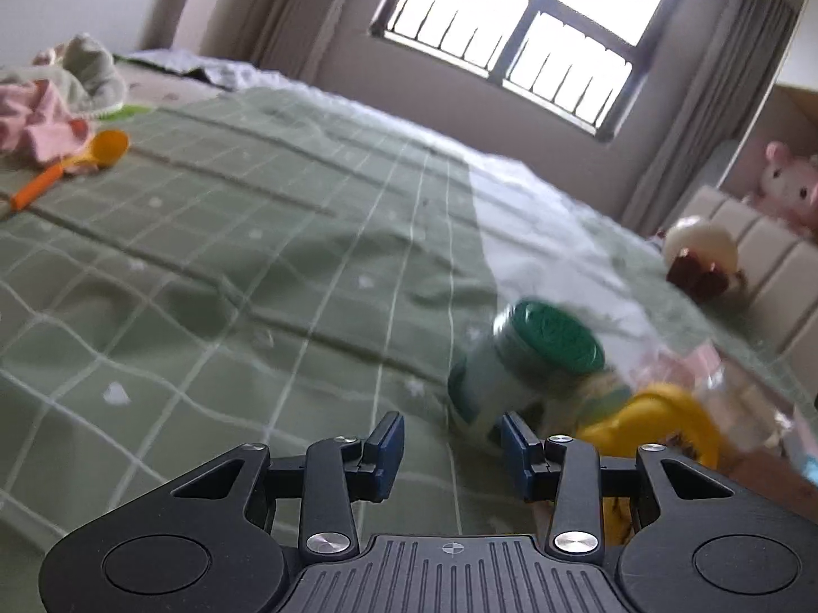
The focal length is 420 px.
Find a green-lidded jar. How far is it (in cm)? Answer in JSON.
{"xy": [535, 352], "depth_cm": 21.7}
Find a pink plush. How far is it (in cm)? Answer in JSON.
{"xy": [795, 192], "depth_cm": 107.7}
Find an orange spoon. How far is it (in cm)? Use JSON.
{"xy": [111, 147], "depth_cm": 28.2}
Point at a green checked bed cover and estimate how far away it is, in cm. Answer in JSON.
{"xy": [282, 271], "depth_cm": 28.0}
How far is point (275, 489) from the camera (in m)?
0.085
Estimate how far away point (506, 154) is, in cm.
205.2
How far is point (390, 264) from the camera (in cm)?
36.8
